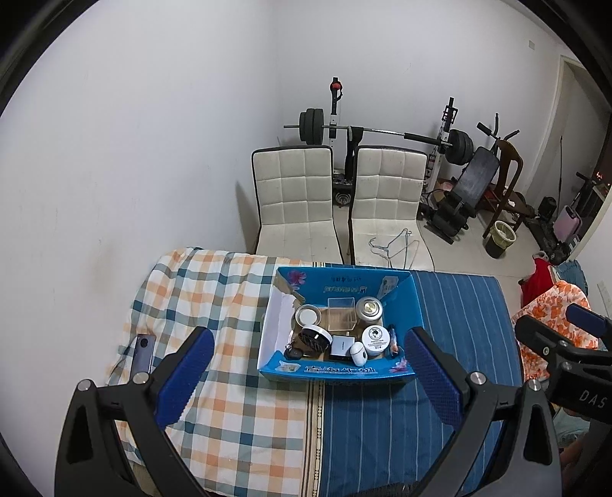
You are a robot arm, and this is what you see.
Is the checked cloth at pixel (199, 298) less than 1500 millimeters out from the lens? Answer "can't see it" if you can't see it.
yes

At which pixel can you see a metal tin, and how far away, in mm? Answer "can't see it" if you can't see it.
(369, 309), 536 millimeters

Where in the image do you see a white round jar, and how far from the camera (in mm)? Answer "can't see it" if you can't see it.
(375, 337), 507 millimeters

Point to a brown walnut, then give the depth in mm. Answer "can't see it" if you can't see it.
can't see it

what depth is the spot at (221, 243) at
1126 millimeters

